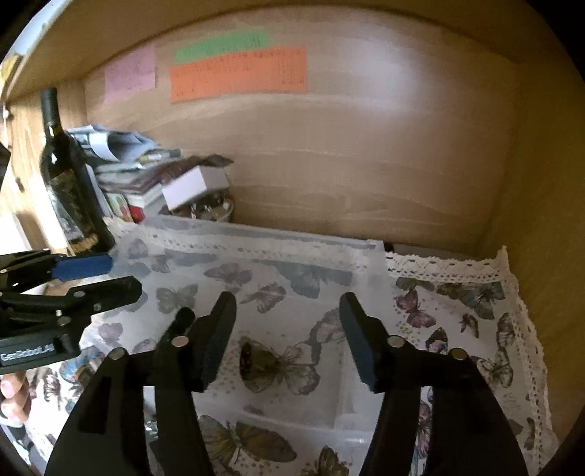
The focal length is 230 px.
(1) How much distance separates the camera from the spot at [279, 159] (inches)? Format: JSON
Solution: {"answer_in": 11.7}
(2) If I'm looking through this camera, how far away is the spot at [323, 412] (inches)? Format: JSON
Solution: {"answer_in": 5.4}
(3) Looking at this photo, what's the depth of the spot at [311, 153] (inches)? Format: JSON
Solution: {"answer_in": 11.2}
